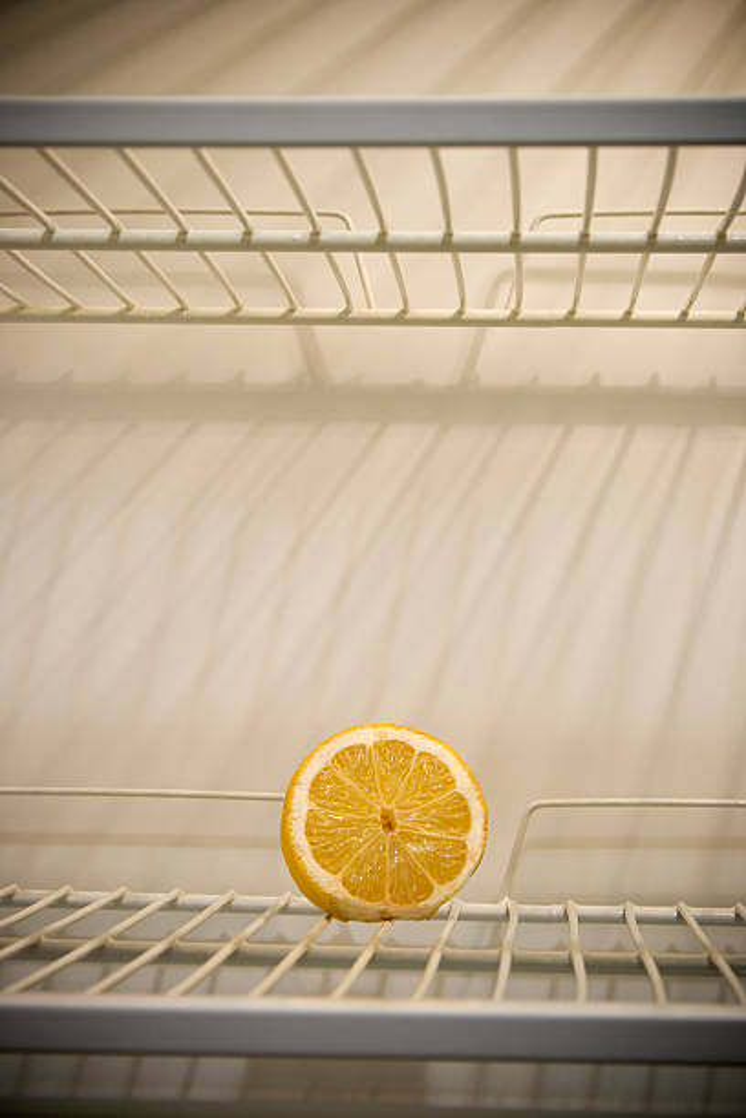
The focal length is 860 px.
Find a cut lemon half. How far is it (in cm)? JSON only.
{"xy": [383, 824], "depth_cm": 24.8}
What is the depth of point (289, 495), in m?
0.326
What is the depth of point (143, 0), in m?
0.345
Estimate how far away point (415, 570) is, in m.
0.319
